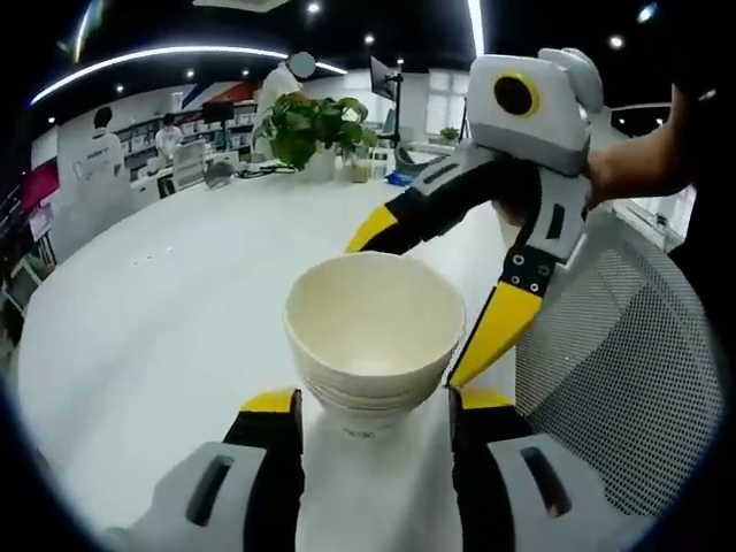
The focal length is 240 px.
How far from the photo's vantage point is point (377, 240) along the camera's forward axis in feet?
0.453

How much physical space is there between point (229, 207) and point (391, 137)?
1.870m

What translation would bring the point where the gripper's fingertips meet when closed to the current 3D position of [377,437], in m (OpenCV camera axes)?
(0.006, 0.067, 0.024)

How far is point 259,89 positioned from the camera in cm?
411.1

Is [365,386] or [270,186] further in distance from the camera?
[270,186]

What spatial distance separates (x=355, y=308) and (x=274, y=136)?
738 millimetres

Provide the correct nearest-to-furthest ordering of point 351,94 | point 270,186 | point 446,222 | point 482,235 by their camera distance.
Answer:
point 446,222 → point 482,235 → point 270,186 → point 351,94

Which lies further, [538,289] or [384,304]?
[384,304]

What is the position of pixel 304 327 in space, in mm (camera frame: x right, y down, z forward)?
(-28, 21, 93)

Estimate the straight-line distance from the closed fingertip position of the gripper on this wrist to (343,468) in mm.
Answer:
83

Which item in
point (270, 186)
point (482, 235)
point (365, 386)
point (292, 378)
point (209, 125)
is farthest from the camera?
point (209, 125)

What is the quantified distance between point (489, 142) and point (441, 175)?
0.137 ft

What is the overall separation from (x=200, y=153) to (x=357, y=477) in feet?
10.731

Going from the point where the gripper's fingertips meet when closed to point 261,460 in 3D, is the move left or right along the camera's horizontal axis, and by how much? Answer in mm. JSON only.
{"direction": "left", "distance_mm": 30}

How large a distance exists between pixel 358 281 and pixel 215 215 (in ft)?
1.806

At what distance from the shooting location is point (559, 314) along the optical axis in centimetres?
21.6

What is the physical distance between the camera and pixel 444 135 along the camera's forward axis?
3.610 m

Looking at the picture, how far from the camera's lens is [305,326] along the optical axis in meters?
0.095

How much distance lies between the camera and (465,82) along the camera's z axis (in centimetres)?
387.1

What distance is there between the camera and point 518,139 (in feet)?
0.350

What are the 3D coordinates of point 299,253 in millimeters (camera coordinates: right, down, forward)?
(-110, -33, 350)

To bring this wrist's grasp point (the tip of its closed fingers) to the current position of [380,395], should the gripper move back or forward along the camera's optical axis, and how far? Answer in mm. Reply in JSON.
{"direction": "back", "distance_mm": 48}

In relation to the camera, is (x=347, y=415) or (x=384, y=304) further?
(x=384, y=304)

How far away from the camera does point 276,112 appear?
1.811 feet

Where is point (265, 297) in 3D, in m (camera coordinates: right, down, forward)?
(-0.128, 0.026, 0.267)

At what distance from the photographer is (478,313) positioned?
26.2cm

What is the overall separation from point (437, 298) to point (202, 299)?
0.285 metres
